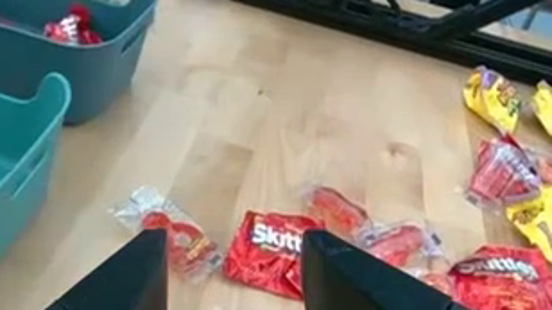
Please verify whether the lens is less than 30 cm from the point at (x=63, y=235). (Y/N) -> N
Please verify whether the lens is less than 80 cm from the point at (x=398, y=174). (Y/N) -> Y
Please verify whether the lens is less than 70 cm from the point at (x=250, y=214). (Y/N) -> Y
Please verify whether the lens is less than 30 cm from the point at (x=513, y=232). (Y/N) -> N
